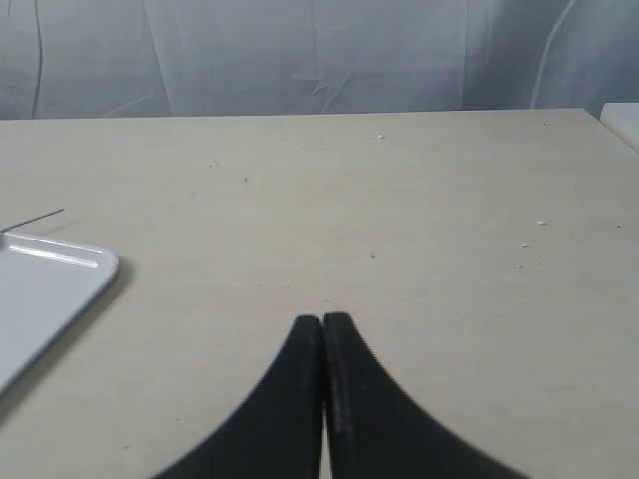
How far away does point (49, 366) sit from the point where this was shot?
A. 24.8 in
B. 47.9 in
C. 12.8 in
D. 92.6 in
C
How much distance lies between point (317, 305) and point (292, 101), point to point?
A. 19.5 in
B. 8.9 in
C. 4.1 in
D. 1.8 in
A
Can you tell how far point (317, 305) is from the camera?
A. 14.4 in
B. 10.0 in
A
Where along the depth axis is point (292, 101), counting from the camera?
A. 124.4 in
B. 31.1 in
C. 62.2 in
B
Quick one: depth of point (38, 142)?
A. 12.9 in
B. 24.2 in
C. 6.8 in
B
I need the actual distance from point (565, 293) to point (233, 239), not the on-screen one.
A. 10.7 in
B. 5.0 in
A
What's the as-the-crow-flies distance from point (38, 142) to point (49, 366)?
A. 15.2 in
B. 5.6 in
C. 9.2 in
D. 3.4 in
A
